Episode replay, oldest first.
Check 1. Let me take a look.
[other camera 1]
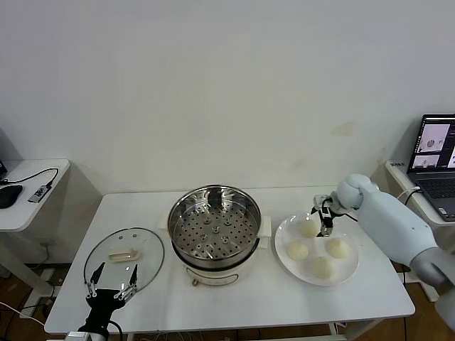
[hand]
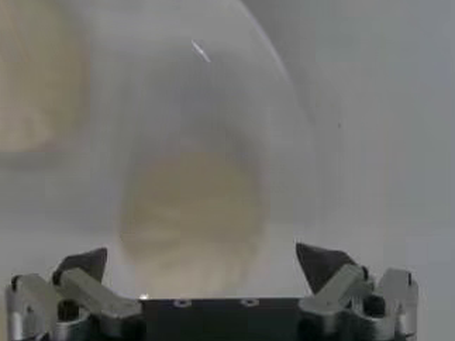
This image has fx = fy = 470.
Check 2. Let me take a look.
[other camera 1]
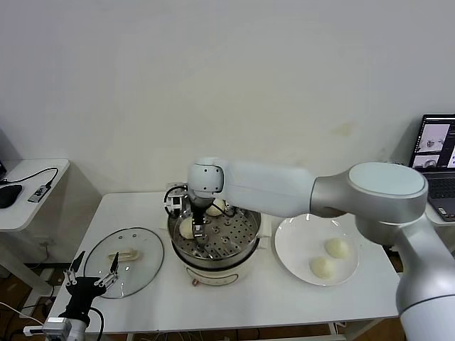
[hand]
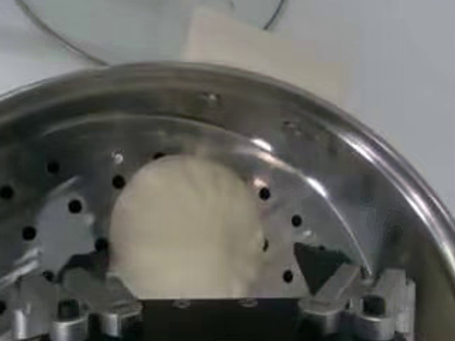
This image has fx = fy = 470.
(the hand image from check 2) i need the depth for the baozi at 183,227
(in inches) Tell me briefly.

I'd estimate 9 inches.

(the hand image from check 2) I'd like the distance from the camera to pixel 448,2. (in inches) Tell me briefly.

Pixel 448,2 sits about 20 inches away.

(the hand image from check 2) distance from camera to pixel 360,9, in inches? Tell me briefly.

The depth is 19 inches.

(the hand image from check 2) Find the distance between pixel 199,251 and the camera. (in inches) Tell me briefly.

Roughly 9 inches from the viewpoint.

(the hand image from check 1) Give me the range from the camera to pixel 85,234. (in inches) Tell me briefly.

Depth: 10 inches.

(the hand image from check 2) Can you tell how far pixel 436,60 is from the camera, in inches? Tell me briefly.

Roughly 20 inches from the viewpoint.

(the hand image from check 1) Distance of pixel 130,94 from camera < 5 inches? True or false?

false

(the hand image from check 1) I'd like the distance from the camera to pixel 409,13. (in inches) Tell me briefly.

13 inches or so.

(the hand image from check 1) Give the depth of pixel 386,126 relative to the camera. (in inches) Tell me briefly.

Close to 13 inches.

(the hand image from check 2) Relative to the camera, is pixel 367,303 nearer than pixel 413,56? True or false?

true

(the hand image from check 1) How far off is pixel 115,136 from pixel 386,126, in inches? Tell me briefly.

I get 7 inches.

